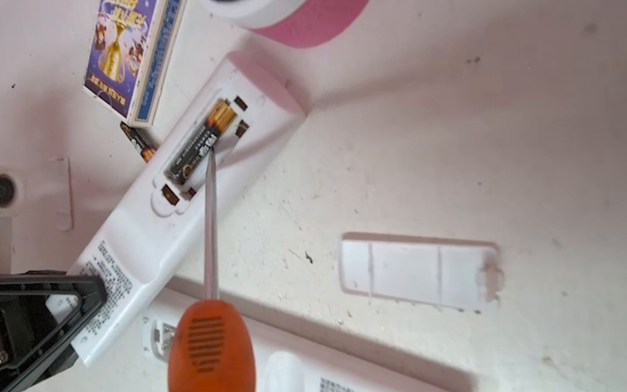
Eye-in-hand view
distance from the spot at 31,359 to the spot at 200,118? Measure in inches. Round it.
I get 6 inches.
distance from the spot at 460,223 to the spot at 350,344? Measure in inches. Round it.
I get 3 inches.
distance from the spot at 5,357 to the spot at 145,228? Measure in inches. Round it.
I get 4 inches.
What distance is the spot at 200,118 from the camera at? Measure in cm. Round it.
Depth: 18 centimeters.
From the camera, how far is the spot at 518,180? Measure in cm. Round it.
About 16 centimeters from the camera.
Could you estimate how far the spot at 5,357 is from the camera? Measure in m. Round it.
I'd say 0.17 meters.
